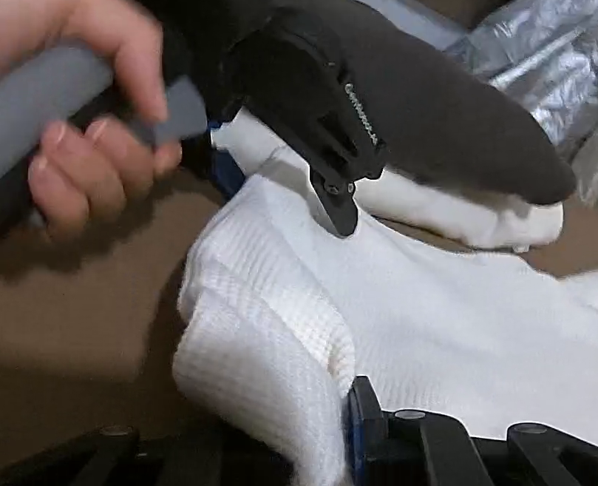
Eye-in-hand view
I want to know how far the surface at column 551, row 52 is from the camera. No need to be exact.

around 105cm

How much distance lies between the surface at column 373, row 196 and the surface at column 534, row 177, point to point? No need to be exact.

around 12cm

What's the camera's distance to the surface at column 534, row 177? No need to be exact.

around 38cm

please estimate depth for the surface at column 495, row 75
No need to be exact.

around 105cm

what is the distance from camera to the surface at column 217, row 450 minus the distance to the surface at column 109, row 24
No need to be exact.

around -7cm

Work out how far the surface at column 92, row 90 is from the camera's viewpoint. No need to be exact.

around 16cm

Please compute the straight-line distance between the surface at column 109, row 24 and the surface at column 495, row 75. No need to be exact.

around 104cm

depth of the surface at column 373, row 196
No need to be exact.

around 37cm

